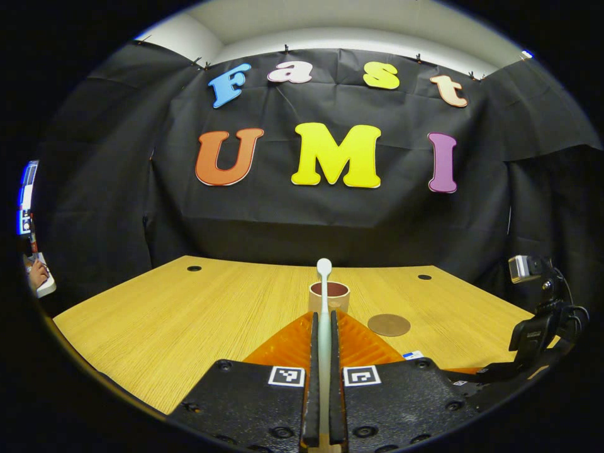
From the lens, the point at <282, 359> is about 3.3 inches away.
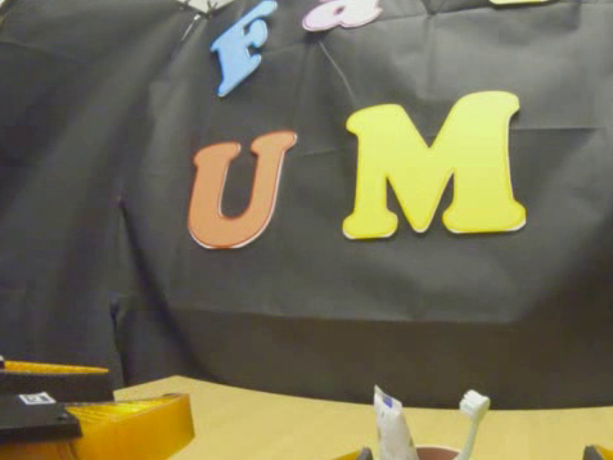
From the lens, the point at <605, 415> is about 18.0 inches away.
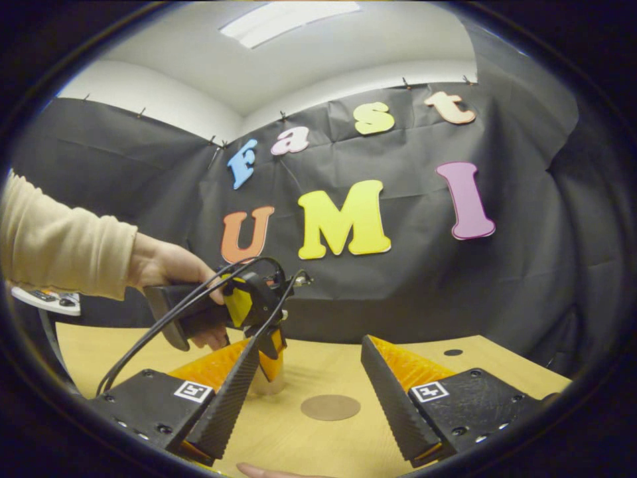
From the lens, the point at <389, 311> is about 24.7 inches away.
